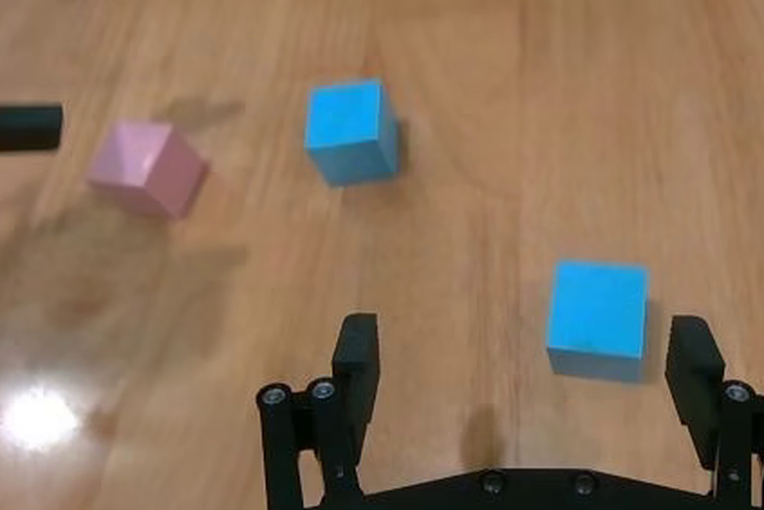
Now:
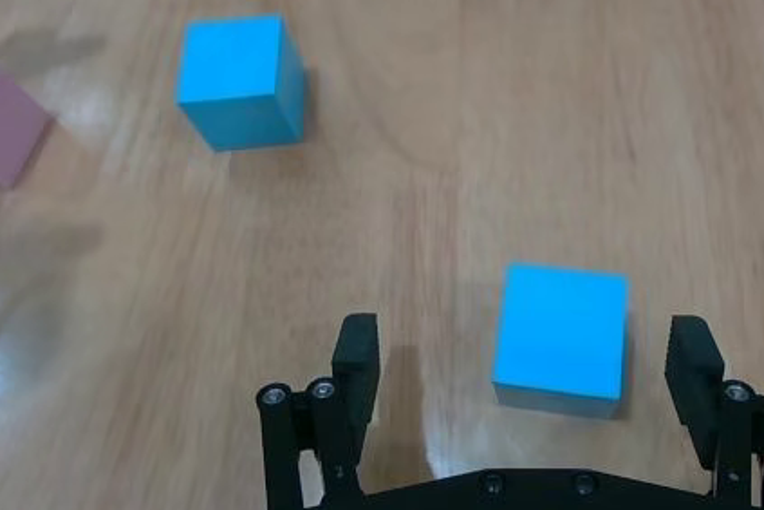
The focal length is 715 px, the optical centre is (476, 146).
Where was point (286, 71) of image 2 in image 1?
[384, 122]
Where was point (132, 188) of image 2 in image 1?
[269, 217]
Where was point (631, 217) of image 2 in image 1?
[658, 229]
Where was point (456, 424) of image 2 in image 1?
[521, 391]
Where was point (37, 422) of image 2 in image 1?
[207, 390]
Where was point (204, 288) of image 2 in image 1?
[326, 290]
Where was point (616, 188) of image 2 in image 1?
[647, 206]
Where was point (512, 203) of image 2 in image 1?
[563, 220]
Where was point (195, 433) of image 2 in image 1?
hidden
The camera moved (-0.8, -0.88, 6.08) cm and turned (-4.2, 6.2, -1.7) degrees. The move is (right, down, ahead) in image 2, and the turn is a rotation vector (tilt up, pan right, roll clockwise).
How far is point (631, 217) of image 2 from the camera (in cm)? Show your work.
Same point in image 1: (658, 229)
Lens distortion: small
Without the rotation = (658, 229) rotated by (4.2, -6.2, 1.7) degrees = (575, 179)
Disparity in x = 575 − 631 = -56 px
Pixels from centre = 575 − 476 = 99 px
Depth = (focal length × move right − pixels from centre × move ahead) / disparity = (715 × (-0.8) − 99 × 6.08) / (-56) = (-572 − 601.92) / (-56) = -1173.92 / (-56) = 21.0 cm
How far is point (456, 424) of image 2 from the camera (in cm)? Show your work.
Same point in image 1: (521, 391)
Lens distortion: small
Without the rotation = (521, 391) rotated by (4.2, -6.2, 1.7) degrees = (437, 334)
Disparity in y = 334 − 424 = -90 px
Pixels from centre = 334 − 146 = 188 px
Depth = (focal length × move down − pixels from centre × move ahead) / disparity = (715 × (-0.88) − 188 × 6.08) / (-90) = (-629.2 − 1143.04) / (-90) = -1772.24 / (-90) = 19.7 cm
